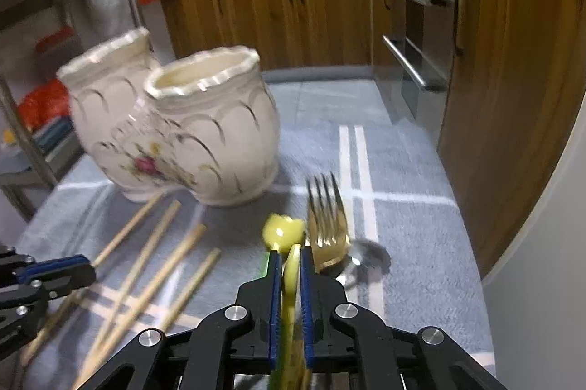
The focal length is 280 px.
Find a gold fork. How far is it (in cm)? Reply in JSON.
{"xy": [325, 212], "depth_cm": 17.2}
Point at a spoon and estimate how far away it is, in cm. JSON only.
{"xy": [361, 253], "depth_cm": 16.3}
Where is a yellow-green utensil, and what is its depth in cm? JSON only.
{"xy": [291, 276], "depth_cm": 12.0}
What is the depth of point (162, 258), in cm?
17.8
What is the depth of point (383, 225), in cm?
17.5
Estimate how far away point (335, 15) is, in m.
1.29
